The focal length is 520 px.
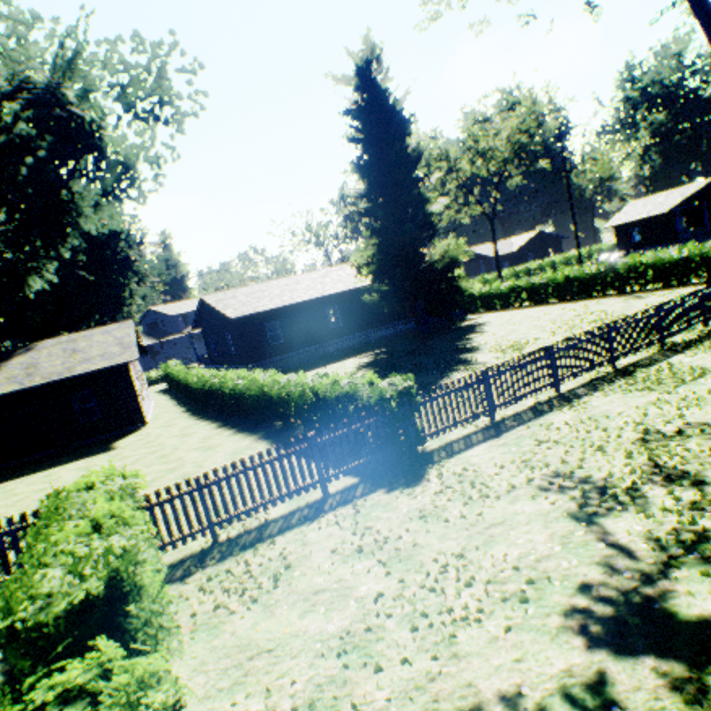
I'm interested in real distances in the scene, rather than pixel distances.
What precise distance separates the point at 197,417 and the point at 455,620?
2165 centimetres

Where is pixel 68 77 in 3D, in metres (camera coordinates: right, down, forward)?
(-11.74, -11.29, 21.30)

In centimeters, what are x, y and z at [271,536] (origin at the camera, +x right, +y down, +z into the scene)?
(-161, 344, 959)

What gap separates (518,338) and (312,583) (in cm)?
2085

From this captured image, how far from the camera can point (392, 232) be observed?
36.9 m

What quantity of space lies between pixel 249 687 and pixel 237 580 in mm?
2562

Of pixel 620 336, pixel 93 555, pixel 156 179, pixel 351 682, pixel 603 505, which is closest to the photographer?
pixel 93 555

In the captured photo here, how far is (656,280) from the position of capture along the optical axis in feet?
106

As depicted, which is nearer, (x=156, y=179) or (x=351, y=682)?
(x=351, y=682)

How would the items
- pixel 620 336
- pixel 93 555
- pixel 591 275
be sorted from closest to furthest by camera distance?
pixel 93 555 < pixel 620 336 < pixel 591 275

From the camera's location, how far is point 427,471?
1103 centimetres

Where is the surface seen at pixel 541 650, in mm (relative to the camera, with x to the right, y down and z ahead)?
(1917, 3070, 5330)

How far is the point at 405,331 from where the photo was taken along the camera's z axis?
141 ft

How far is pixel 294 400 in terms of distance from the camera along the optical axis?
16252 millimetres

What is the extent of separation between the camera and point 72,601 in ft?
14.8

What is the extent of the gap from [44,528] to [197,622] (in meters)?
2.51

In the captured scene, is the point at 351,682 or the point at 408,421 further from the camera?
the point at 408,421

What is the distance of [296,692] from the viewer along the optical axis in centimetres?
538

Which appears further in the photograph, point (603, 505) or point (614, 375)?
point (614, 375)

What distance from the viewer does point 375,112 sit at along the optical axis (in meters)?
36.5

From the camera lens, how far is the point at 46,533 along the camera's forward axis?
6594 mm

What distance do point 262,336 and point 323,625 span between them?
103ft

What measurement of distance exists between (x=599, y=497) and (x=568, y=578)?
2.30 metres
